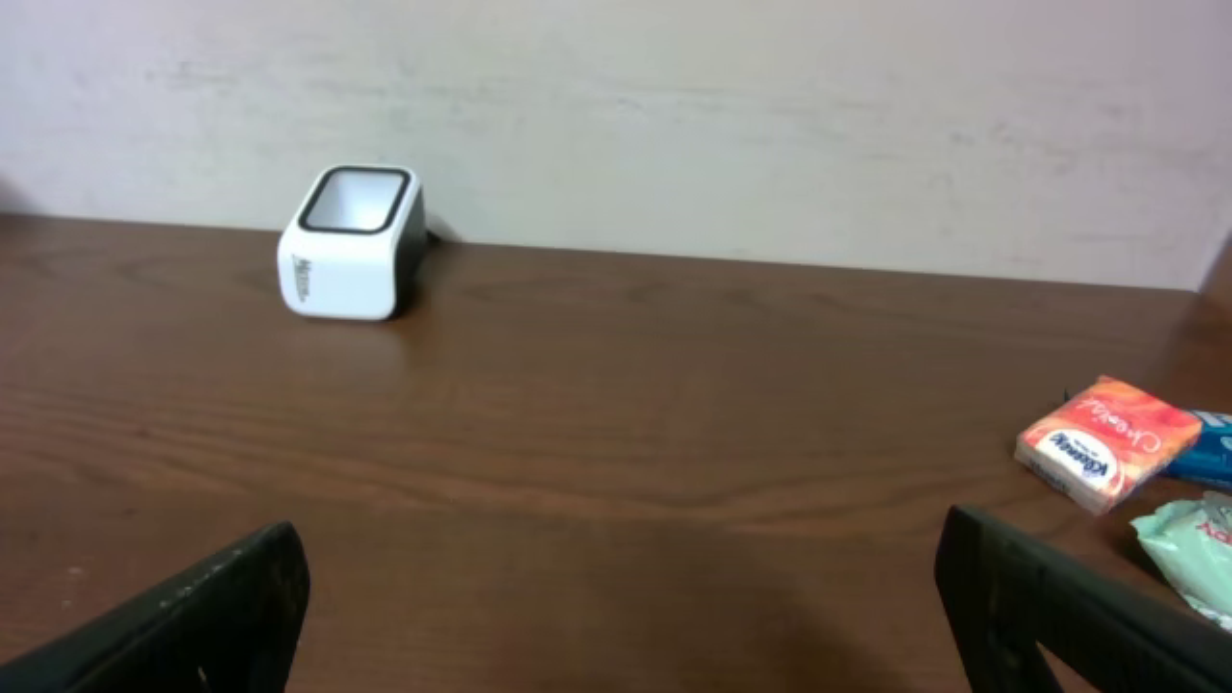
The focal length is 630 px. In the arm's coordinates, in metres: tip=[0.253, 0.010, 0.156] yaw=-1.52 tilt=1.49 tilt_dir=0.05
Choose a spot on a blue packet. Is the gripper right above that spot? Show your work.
Blue packet: at (1204, 462)
Spot straight below the gripper: below the image
Offset right in the image ~ 0.349 m
Offset up in the image ~ 0.217 m
Image right, in the arm's axes = (cos(yaw), sin(yaw)) = (cos(-1.52), sin(-1.52)) = (0.051, -0.999)
Image up, in the arm's axes = (-sin(yaw), cos(yaw)) = (0.999, 0.051)
Move = offset right * image right + offset up * image up = 0.349 * (0.051, -0.999) + 0.217 * (0.999, 0.051) = (0.235, -0.338) m
New position = tip + move = (0.253, 0.010) + (0.235, -0.338) = (0.488, -0.328) m
Distance to move = sqrt(0.235**2 + (-0.338)**2) = 0.412 m
Lined up (within 0.02 m)? 0.412 >= 0.02, so no
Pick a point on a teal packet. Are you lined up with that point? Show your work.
Teal packet: at (1186, 530)
Spot straight below the gripper: below the image
Offset right in the image ~ 0.270 m
Offset up in the image ~ 0.143 m
Image right, in the arm's axes = (cos(yaw), sin(yaw)) = (cos(-1.52), sin(-1.52)) = (0.051, -0.999)
Image up, in the arm's axes = (-sin(yaw), cos(yaw)) = (0.999, 0.051)
Move = offset right * image right + offset up * image up = 0.270 * (0.051, -0.999) + 0.143 * (0.999, 0.051) = (0.157, -0.262) m
New position = tip + move = (0.253, 0.010) + (0.157, -0.262) = (0.410, -0.252) m
Distance to move = sqrt(0.157**2 + (-0.262)**2) = 0.305 m
Lined up (within 0.02 m)? 0.305 >= 0.02, so no
